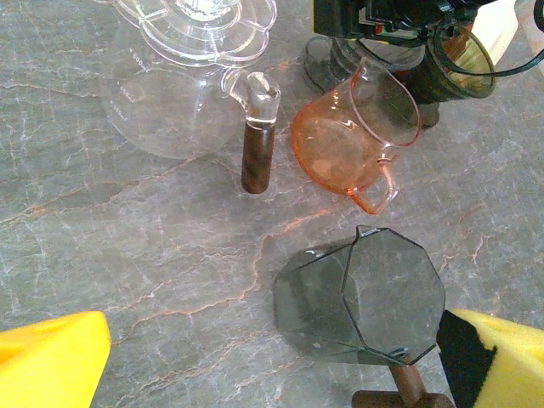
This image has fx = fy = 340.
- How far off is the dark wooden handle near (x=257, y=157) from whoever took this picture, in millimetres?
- Approximately 235 millimetres.
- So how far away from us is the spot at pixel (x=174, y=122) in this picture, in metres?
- The spot at pixel (x=174, y=122) sits about 0.29 metres away.
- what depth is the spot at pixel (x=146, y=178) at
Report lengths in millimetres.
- Around 266 millimetres.
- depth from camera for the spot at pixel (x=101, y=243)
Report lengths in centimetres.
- Close to 24 centimetres.
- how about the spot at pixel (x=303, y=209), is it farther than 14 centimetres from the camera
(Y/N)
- Y
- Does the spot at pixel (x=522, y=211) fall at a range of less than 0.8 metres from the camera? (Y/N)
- Y
